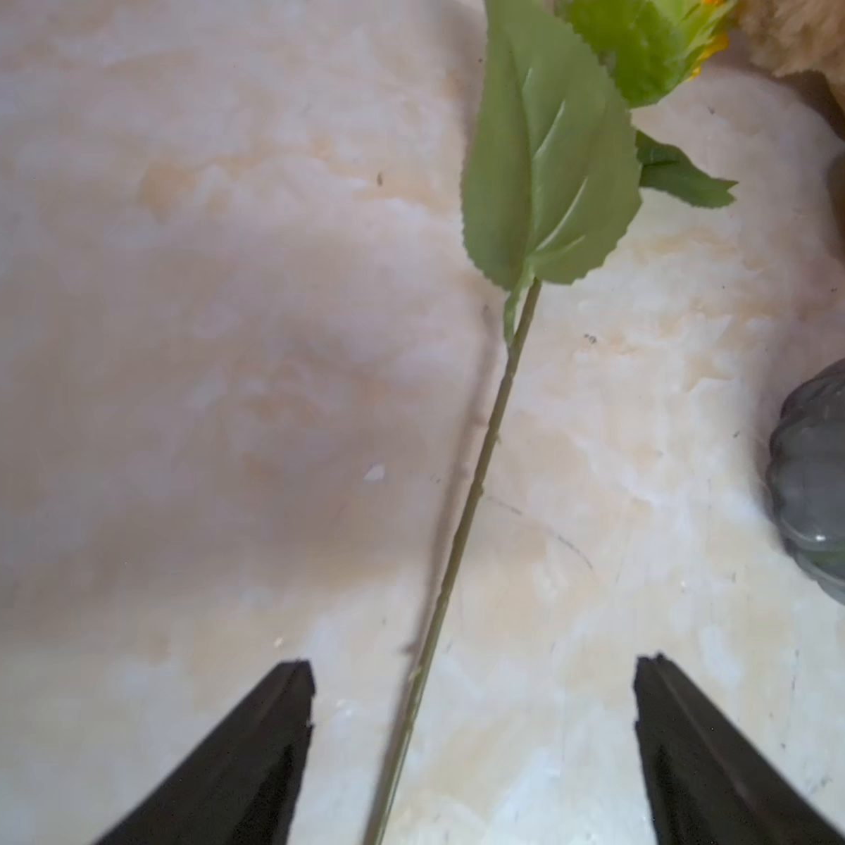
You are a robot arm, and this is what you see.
Q1. Is the yellow sunflower near (472, 499) less than 140 millimeters from where the fingers end? True or false?
A1. true

